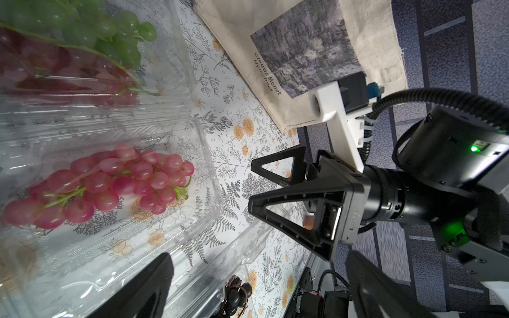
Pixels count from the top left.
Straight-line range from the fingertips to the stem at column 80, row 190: 6.5 inches.
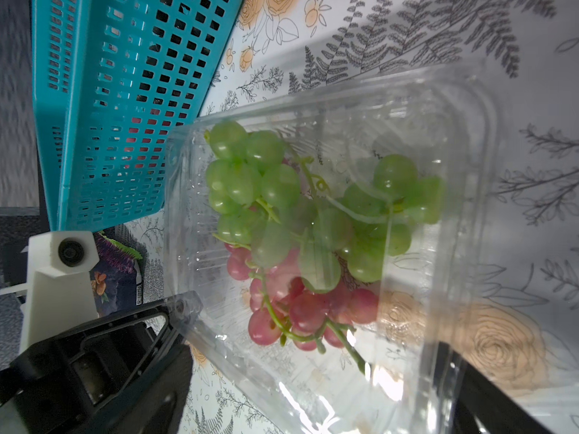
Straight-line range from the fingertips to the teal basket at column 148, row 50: 9.0 inches.
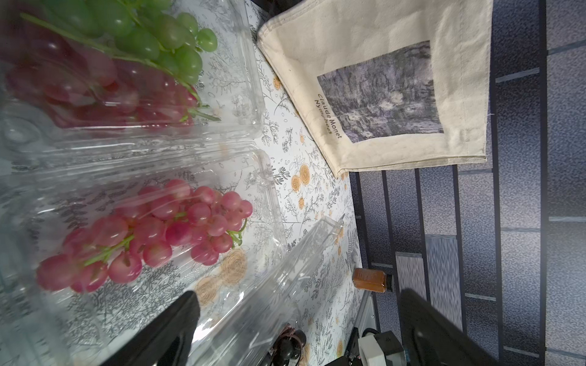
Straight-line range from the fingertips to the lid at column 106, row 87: 5.9 inches.
